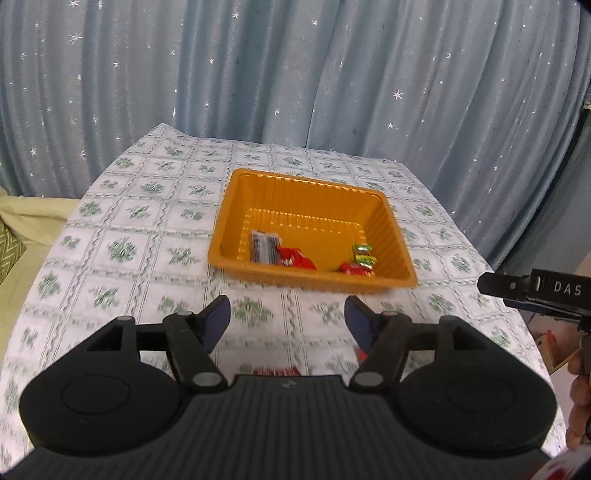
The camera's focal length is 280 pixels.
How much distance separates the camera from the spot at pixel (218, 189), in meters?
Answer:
0.524 m
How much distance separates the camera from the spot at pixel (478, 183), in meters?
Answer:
1.027 m
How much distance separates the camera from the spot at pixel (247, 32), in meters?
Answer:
0.598 m
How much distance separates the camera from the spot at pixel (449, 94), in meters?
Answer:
0.753 m
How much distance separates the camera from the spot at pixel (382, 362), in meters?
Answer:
0.067 m
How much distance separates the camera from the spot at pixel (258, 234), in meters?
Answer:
0.410 m
